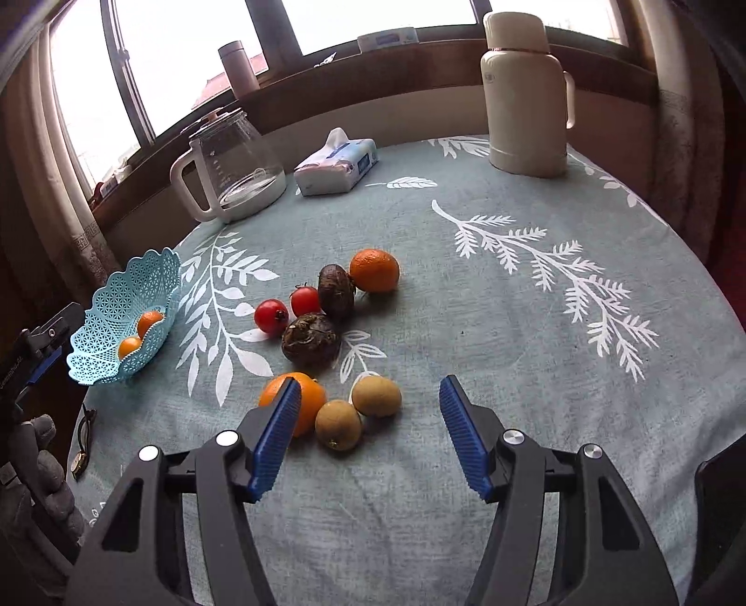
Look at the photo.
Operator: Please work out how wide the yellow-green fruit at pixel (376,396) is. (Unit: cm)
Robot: ~2.8 centimeters
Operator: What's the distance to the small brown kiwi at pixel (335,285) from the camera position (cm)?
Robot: ~20.3 centimeters
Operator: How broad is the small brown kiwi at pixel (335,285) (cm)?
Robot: ~2.8 centimeters
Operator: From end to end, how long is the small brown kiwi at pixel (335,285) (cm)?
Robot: ~4.0 centimeters
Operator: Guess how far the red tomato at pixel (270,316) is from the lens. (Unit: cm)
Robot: ~22.3 centimeters
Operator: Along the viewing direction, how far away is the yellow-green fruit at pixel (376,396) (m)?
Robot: ~0.154 meters
